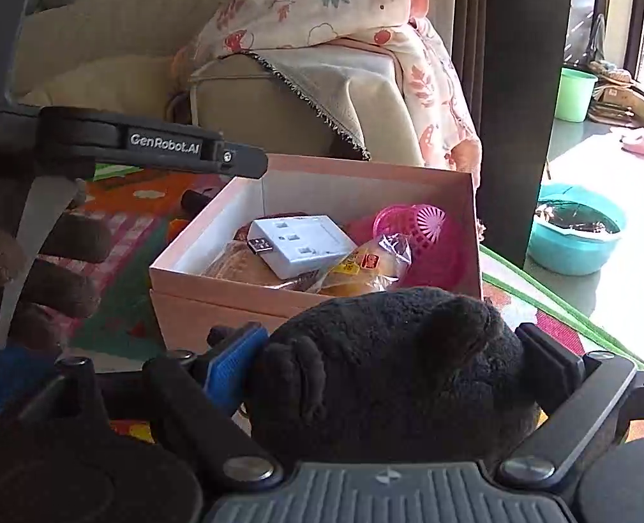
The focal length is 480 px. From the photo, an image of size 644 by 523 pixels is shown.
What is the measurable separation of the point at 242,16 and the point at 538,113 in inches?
29.08

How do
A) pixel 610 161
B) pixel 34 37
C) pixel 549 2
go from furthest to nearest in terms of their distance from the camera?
pixel 610 161, pixel 34 37, pixel 549 2

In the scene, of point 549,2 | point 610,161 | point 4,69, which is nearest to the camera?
point 4,69

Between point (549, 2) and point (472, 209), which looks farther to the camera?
point (549, 2)

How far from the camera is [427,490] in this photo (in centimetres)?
5.4

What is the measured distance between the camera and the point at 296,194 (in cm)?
43.6

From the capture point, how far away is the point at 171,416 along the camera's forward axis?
76mm

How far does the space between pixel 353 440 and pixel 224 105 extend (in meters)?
0.510

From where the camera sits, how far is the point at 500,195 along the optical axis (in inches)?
43.66

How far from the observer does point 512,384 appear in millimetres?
99

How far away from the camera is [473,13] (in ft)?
2.525

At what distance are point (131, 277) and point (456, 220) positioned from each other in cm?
27.7

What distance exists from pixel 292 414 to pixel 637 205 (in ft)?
6.622

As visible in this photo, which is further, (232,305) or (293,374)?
(232,305)

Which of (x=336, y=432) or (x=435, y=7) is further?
(x=435, y=7)

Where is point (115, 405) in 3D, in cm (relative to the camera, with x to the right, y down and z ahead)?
(-4.1, 2.9, 8.5)

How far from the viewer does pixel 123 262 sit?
0.401 metres

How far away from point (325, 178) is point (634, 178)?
206.8 cm

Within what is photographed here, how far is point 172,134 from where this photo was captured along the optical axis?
0.193m

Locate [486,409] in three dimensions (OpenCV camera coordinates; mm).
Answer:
(35, 33, 96)

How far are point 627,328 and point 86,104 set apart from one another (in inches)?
53.64

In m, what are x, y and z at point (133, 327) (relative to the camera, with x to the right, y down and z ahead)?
(-0.140, 0.050, 0.330)

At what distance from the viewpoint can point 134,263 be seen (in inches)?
15.69
